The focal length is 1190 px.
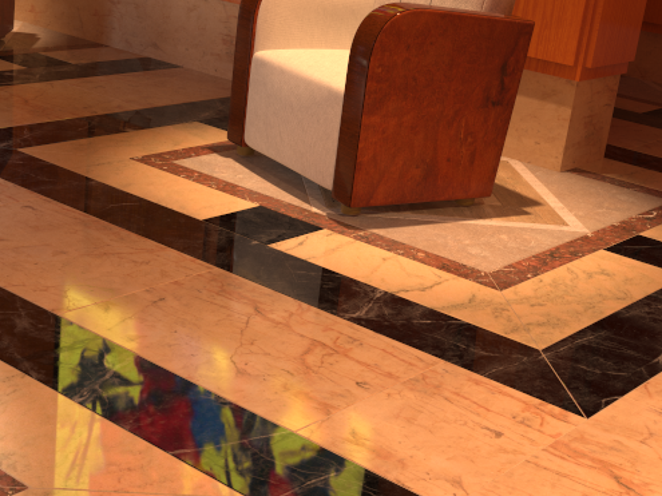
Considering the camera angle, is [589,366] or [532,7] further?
[532,7]

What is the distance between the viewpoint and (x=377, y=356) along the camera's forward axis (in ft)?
8.13

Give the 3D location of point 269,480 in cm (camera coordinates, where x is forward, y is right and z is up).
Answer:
(195, -10, -38)

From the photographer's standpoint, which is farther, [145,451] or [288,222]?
[288,222]

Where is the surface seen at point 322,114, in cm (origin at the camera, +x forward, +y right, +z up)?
(338, -2, 38)

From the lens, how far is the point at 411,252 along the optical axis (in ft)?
10.3

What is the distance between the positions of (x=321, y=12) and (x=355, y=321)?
4.76ft

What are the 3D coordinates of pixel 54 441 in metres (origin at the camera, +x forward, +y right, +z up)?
(1.98, -0.47, -0.33)

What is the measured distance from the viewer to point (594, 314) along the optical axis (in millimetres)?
2865

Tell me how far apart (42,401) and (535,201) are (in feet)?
6.79

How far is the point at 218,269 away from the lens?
2.85m

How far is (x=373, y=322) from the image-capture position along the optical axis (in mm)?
2651

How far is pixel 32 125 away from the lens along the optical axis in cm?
394

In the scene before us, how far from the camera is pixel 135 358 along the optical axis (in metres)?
2.32

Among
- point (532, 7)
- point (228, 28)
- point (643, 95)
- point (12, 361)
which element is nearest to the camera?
point (12, 361)

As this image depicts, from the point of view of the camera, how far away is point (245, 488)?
1.91 meters

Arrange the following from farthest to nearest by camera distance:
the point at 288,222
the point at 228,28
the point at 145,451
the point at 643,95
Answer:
the point at 643,95
the point at 228,28
the point at 288,222
the point at 145,451

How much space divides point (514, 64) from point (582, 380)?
1.27 meters

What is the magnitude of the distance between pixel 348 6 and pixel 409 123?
2.19 feet

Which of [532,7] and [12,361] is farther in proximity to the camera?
[532,7]

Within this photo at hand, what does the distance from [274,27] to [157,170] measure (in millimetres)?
582

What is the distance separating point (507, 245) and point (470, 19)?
0.63 meters

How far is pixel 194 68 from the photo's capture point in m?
5.13
